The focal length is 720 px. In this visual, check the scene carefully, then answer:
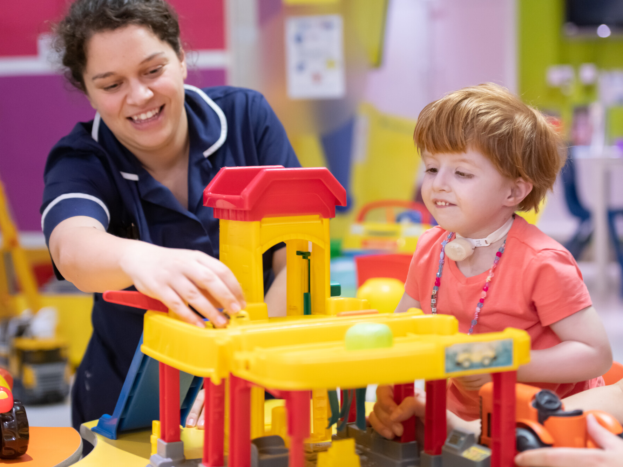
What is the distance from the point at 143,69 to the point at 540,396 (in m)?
0.78

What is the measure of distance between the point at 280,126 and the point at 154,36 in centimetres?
30

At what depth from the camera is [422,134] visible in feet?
3.13

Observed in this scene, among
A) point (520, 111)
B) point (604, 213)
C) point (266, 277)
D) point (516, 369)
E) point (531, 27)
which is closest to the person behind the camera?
point (516, 369)

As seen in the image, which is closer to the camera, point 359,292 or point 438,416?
point 438,416

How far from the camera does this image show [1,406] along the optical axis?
2.79ft

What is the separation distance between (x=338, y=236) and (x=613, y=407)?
2.68 m

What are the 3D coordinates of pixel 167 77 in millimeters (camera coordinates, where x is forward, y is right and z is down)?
(1164, -231, -250)

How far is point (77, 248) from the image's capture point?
3.02ft

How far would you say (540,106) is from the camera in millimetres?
1147

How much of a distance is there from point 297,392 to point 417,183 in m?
3.61

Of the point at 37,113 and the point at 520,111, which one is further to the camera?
the point at 37,113

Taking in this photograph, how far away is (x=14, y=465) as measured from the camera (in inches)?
32.9

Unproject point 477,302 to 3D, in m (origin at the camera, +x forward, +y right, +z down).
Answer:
(0.93, 0.21, 0.09)

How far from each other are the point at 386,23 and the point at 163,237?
2.82 meters

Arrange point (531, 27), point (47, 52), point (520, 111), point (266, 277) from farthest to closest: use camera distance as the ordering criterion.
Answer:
1. point (531, 27)
2. point (47, 52)
3. point (266, 277)
4. point (520, 111)

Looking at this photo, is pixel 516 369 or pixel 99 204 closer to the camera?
pixel 516 369

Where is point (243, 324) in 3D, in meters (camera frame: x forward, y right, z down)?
(0.71, -0.07, 0.09)

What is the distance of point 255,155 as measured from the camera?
1.31 meters

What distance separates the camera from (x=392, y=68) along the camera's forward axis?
376 centimetres

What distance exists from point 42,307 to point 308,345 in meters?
2.67

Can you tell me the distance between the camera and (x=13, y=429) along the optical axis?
848 mm

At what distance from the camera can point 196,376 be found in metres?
0.92
